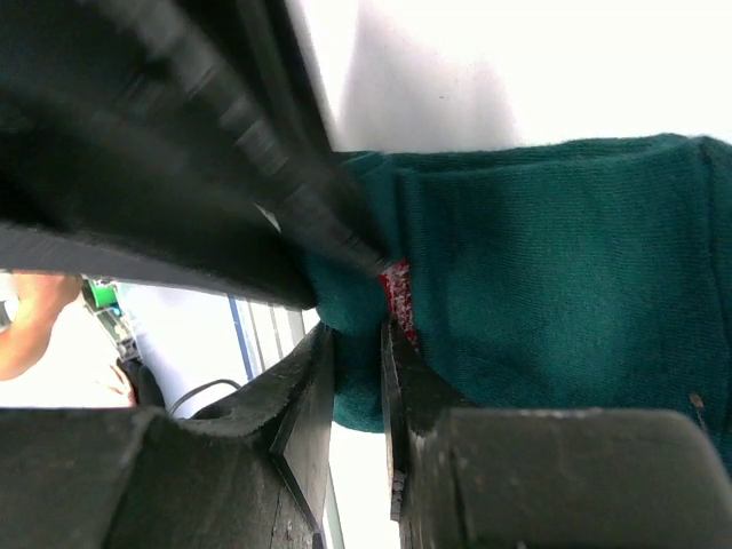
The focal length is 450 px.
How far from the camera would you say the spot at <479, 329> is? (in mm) 124
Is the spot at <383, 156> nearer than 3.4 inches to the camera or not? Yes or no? No
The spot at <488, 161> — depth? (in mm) 112
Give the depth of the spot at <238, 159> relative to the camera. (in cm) 7.2
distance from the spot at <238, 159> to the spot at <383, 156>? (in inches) 2.5
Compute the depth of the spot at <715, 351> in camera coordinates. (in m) 0.084
